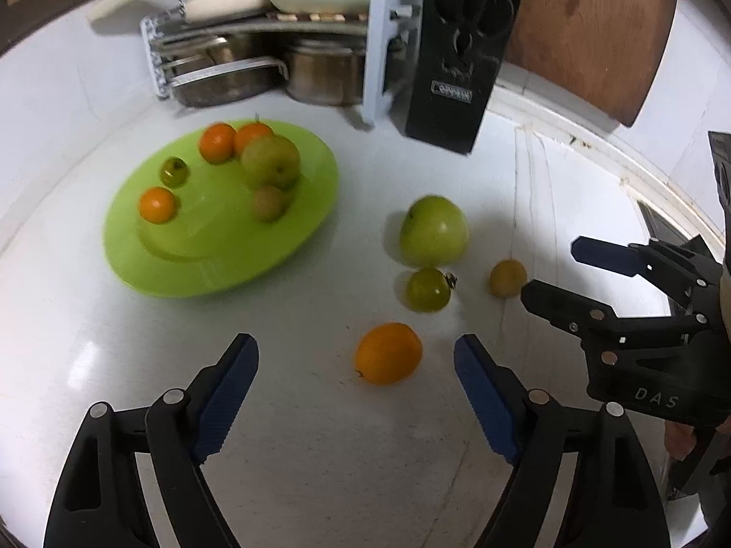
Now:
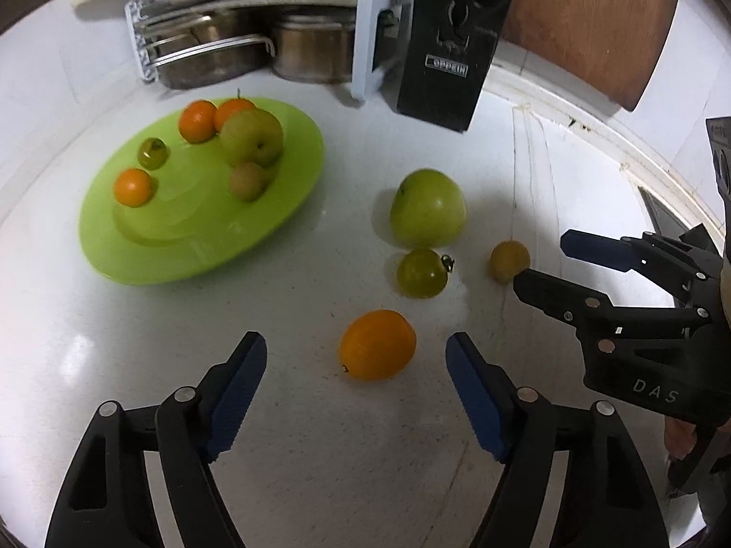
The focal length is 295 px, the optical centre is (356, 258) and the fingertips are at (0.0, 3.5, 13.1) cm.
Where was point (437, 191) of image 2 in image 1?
[442, 215]
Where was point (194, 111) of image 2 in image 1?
[215, 133]
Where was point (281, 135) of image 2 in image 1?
[298, 160]
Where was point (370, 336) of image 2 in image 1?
[382, 345]
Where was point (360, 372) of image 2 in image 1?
[374, 377]
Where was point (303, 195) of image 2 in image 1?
[320, 218]
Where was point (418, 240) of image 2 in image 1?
[425, 260]
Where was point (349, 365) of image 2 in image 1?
[364, 371]
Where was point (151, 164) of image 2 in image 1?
[173, 183]
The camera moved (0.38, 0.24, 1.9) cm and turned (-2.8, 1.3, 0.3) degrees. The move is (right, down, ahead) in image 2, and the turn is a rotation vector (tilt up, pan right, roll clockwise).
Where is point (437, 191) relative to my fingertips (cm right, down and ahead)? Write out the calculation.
Same point in image 1: (442, 215)
Lens distortion: too large to triangulate
Estimated depth ≈ 15.8 cm
Right of the camera ≈ 4.5 cm
Down from the camera ≈ -3.8 cm
From the fingertips = (right, down, depth) − fingertips = (4.5, -3.8, 15.8) − (0.0, 3.5, 13.1) = (4.5, -7.3, 2.7) cm
Would the fingertips close on that exact spot? no
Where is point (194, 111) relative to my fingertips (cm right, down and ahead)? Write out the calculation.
Same point in image 1: (215, 133)
Lens distortion: too large to triangulate
Estimated depth ≈ 21.2 cm
Right of the camera ≈ -14.6 cm
Down from the camera ≈ -13.3 cm
From the fingertips = (right, down, depth) − fingertips = (-14.6, -13.3, 21.2) − (0.0, 3.5, 13.1) = (-14.6, -16.8, 8.1) cm
Would the fingertips close on that exact spot? no
